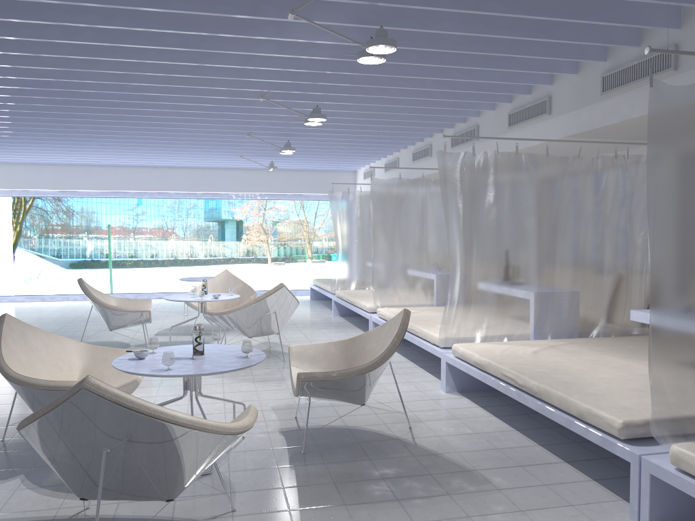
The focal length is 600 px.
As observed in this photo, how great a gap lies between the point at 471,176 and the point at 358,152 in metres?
4.81

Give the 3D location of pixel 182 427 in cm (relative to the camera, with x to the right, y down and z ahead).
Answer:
(-57, 58, 210)

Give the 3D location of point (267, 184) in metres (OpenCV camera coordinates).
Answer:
(-1.53, -1.46, 11.47)

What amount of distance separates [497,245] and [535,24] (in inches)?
65.0

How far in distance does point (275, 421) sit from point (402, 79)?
117 inches

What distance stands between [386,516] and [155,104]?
15.6 ft

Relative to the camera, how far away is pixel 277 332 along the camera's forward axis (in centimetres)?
606

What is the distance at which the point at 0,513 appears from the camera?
8.63ft

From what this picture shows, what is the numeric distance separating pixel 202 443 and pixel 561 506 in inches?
64.5

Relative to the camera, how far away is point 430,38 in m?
4.01

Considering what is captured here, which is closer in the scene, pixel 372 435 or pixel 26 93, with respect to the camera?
pixel 372 435

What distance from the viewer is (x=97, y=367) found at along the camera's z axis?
381 centimetres

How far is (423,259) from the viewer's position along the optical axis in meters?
6.96

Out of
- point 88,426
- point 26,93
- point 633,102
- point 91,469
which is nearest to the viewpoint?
point 88,426

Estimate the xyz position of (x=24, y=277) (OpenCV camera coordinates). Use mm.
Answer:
(-6580, 338, 12246)

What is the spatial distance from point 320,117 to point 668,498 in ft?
12.8

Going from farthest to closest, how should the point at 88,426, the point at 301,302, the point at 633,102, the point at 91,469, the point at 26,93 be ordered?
the point at 301,302 > the point at 26,93 > the point at 633,102 > the point at 91,469 > the point at 88,426

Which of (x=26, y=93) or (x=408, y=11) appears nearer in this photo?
(x=408, y=11)

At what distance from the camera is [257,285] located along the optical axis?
13286mm

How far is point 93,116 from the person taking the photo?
6.50m

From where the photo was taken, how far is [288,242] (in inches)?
527

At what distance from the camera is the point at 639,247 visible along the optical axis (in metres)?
5.04
